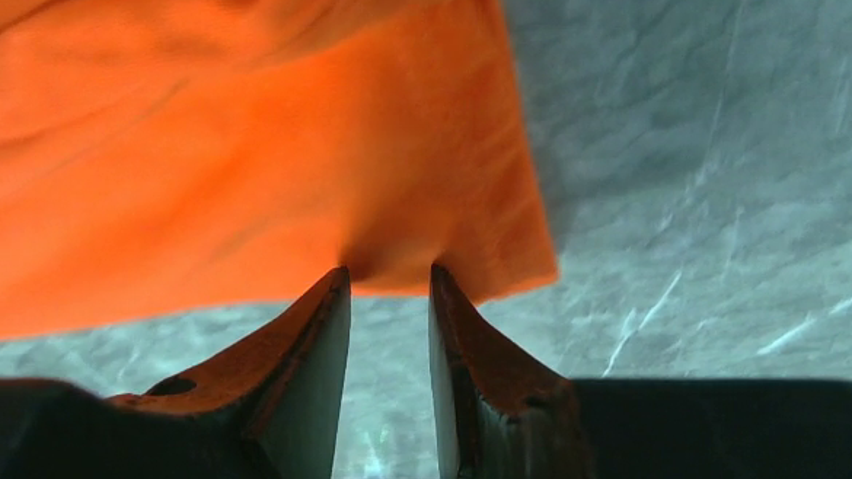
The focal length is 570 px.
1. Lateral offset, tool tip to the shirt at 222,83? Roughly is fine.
3 centimeters to the left.
